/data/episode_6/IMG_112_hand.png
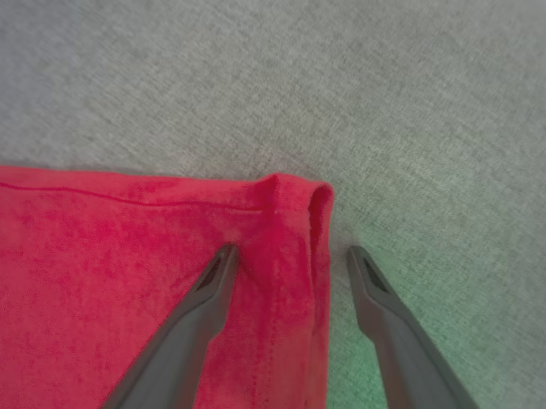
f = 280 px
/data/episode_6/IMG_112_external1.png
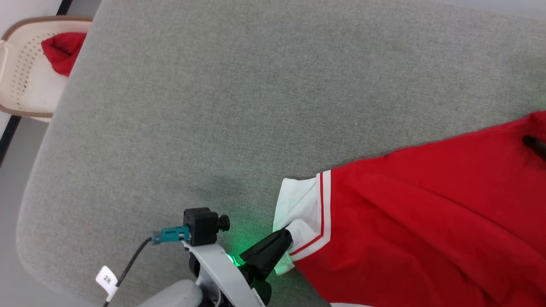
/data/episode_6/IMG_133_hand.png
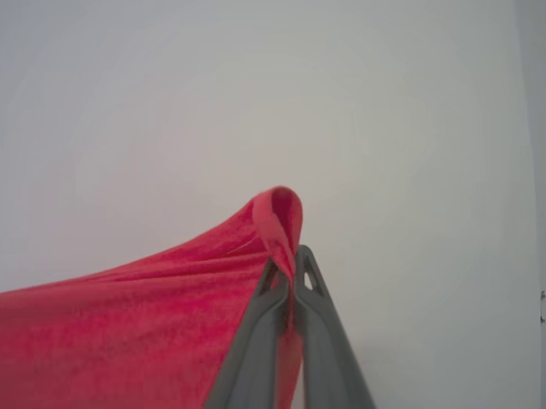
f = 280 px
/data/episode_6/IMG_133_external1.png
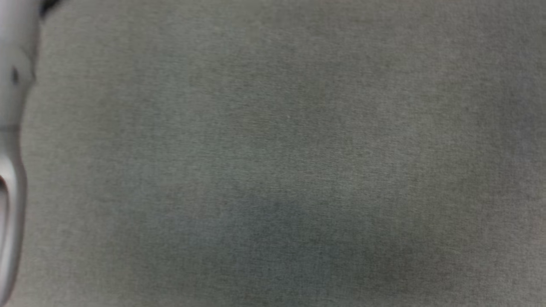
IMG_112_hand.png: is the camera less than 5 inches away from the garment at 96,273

Yes

